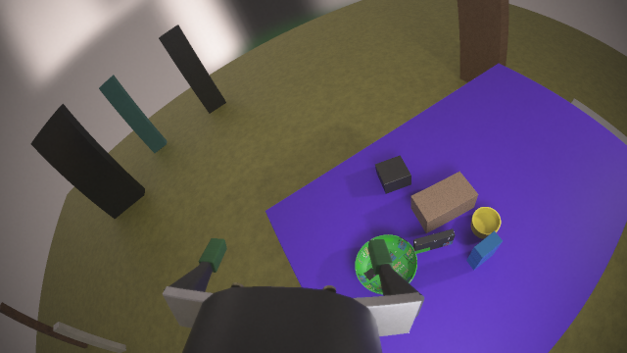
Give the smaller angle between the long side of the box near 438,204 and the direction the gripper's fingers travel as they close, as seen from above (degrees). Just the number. 16
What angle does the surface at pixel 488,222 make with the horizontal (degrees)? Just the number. 1
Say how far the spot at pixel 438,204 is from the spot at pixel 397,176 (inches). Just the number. 5
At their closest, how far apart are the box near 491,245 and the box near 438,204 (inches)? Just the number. 3
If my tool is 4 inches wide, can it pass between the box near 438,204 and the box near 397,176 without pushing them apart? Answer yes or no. no
